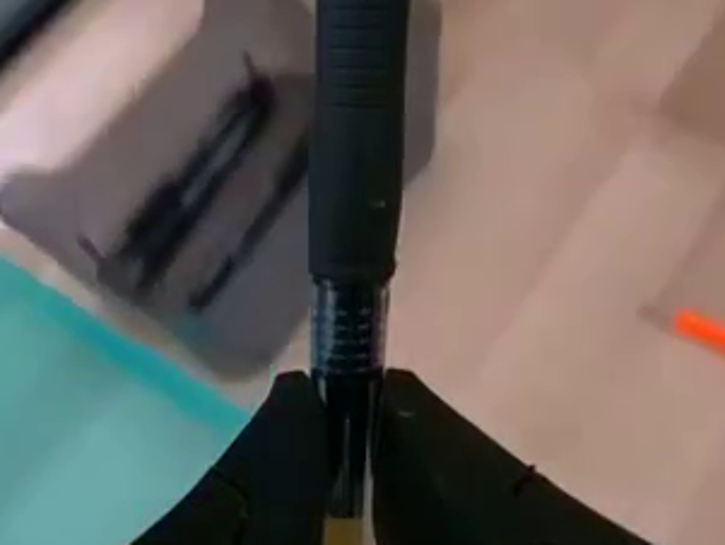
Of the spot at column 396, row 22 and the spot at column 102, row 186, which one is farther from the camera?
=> Of the pair the spot at column 102, row 186 and the spot at column 396, row 22, the one farther out is the spot at column 102, row 186.
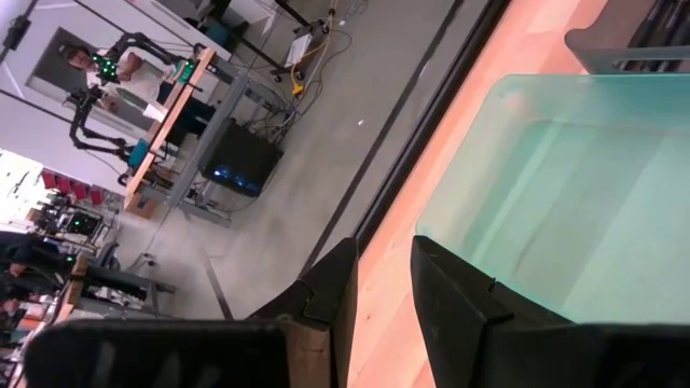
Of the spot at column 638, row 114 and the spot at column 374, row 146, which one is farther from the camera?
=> Of the pair the spot at column 374, row 146 and the spot at column 638, row 114, the one farther out is the spot at column 374, row 146.
